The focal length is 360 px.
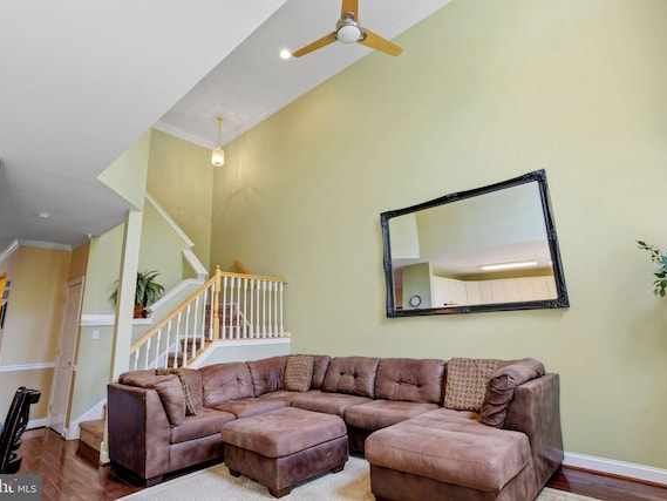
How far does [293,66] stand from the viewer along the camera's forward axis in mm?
5801

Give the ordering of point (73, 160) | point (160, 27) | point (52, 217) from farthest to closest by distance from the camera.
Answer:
1. point (52, 217)
2. point (73, 160)
3. point (160, 27)

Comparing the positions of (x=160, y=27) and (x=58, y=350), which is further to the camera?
(x=58, y=350)

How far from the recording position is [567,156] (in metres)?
3.38

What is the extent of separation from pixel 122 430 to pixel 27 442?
2260mm

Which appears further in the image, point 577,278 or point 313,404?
point 313,404

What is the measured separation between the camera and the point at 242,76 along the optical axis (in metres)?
6.05

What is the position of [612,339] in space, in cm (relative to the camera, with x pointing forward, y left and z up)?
(298, -229, -73)

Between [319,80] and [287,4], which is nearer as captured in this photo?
[287,4]

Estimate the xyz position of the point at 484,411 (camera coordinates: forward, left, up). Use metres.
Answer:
(2.67, -1.11, -1.18)

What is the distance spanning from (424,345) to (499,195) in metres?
1.81

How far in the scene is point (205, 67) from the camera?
81.6 inches

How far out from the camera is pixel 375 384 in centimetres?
403

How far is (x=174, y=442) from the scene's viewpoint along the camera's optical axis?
10.2 ft

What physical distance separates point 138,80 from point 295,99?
183 inches

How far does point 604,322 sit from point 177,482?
3748 millimetres

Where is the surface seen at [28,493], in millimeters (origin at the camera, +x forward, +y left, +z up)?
(1840, 1530, -1219)

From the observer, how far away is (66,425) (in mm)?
4619

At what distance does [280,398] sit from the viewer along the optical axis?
415 cm

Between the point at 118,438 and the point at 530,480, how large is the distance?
333 centimetres

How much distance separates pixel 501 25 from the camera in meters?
3.98

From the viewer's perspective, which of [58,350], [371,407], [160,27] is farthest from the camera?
[58,350]

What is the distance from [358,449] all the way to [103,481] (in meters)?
2.21
